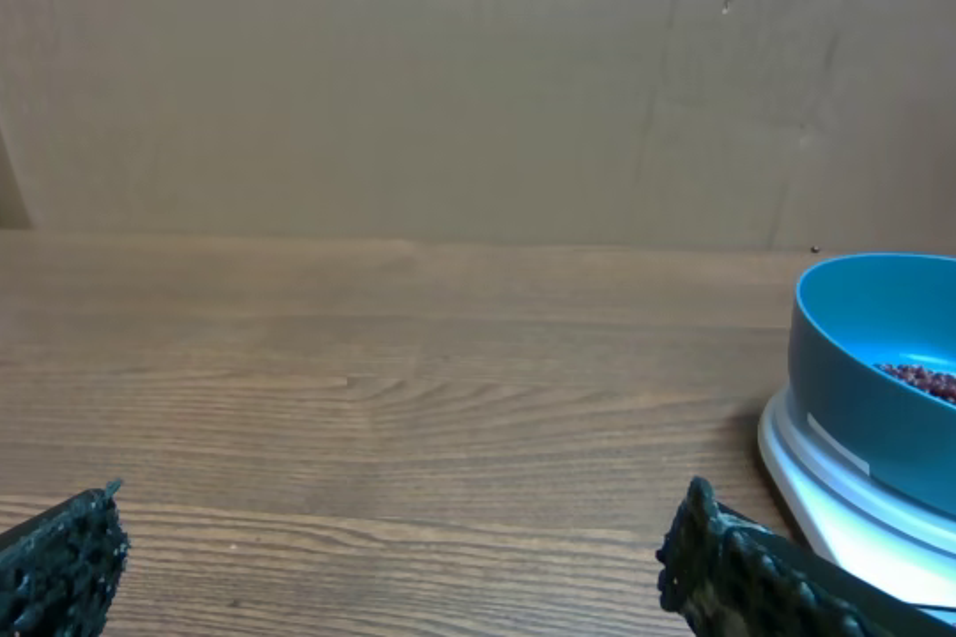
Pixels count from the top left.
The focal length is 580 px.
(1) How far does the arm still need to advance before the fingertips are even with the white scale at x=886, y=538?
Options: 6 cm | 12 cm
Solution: 12 cm
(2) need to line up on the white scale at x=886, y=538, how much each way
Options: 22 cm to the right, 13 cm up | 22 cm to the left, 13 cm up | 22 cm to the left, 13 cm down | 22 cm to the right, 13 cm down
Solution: 22 cm to the right, 13 cm down
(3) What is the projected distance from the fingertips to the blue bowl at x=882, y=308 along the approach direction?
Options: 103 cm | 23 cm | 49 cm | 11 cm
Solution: 23 cm
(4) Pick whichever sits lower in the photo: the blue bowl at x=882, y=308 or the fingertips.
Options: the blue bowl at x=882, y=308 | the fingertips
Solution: the fingertips
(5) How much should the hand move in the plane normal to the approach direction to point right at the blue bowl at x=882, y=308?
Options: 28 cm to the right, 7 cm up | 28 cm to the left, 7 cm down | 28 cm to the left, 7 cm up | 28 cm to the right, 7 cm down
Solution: 28 cm to the right, 7 cm down
